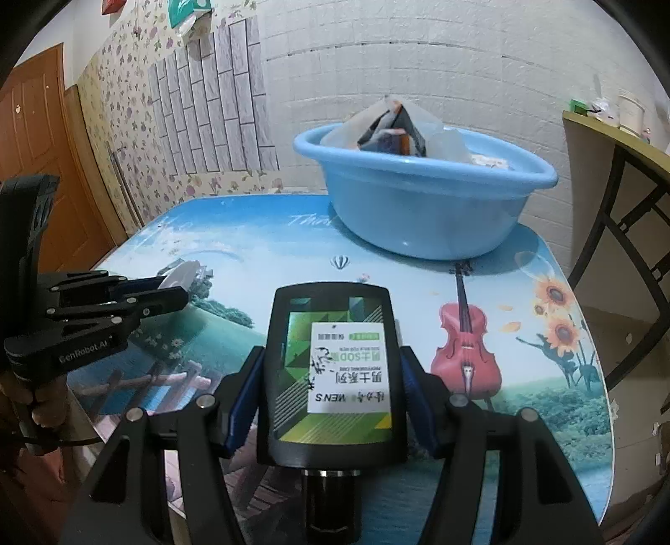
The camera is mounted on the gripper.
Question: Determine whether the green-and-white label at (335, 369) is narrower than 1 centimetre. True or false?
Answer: False.

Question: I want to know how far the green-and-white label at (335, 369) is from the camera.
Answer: 0.099 metres.

